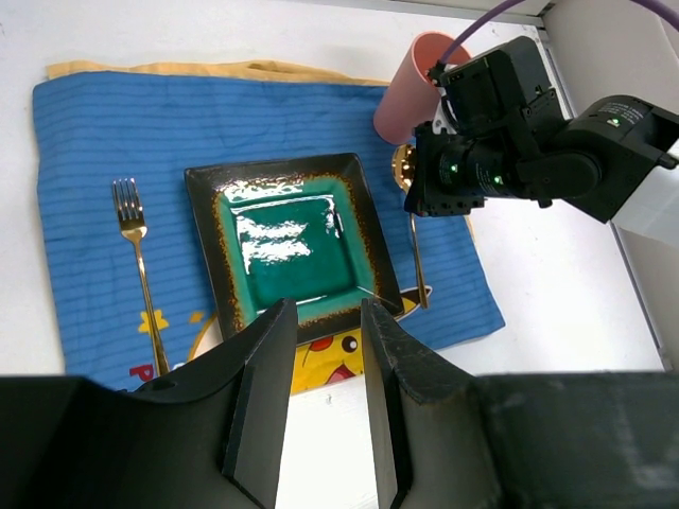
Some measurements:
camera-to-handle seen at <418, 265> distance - 524 mm
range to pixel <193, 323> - 413 mm
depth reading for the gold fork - 406 mm
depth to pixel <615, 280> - 666 mm
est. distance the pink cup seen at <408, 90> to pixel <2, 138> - 412 mm
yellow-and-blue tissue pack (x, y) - Yellow-and-blue tissue pack not visible
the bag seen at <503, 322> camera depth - No bag in this image
